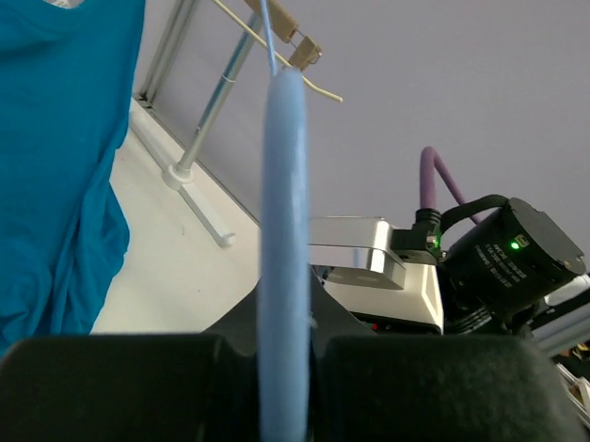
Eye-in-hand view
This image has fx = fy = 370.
Question: The t-shirt @ <52, 137> is how far from point <376, 157>? (in mm) Leave out the unit.
Answer: 540

Question: Under 2000 millimeters from the camera, point <230, 151>? Write 1 for yes and 0 for no.
Answer: 1

Question: What depth would a depth sensor at the camera report for the t-shirt @ <52, 137>? (in mm) Leave out the unit.
Answer: 387

Question: Report the depth value at point <348, 323>. (in mm) Leave out the unit.
Answer: 86

Question: Kindly provide the distance between point <94, 131> and point <223, 251>. (in mm) Leave out the unit.
Answer: 323

